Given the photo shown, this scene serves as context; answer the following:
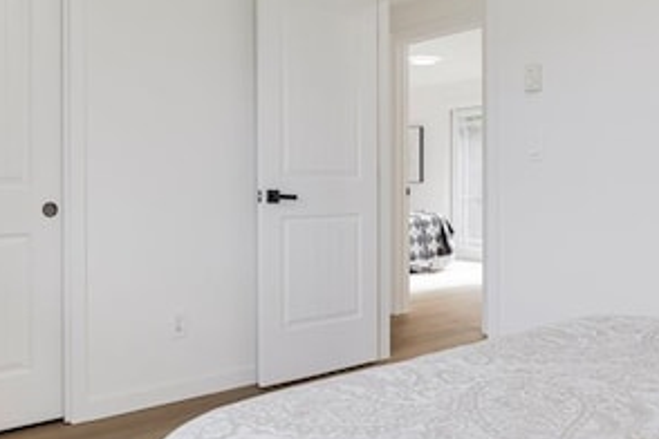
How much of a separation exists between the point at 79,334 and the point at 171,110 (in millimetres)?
1047

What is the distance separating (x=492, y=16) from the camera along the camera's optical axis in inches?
118

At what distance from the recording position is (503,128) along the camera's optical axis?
9.73 feet

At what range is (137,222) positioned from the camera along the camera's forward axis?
2.89 meters

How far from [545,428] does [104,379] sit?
2.23m

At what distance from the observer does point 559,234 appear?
2.78 metres

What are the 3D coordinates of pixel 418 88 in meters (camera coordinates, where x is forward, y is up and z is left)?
(8.77, 1.75, -1.16)

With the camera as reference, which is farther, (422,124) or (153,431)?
(422,124)

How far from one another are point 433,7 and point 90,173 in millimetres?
2775

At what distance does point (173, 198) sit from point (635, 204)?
1917 millimetres

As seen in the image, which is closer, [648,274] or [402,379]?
[402,379]

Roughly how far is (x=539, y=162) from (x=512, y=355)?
5.06 feet

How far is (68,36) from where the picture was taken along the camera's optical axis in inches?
105

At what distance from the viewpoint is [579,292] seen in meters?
2.73

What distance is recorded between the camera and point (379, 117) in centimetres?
369

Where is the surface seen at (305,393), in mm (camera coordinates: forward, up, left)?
(1205, -309, 44)

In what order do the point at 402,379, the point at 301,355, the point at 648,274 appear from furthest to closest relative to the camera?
the point at 301,355
the point at 648,274
the point at 402,379

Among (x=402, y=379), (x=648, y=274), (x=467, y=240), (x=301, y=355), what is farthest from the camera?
(x=467, y=240)

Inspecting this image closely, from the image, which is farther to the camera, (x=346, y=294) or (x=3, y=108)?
(x=346, y=294)

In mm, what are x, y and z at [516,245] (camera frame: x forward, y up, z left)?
(2932, -108, -812)

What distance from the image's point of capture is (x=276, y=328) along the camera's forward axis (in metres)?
3.26

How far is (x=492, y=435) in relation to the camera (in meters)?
1.03

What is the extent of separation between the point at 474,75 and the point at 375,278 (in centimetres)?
492
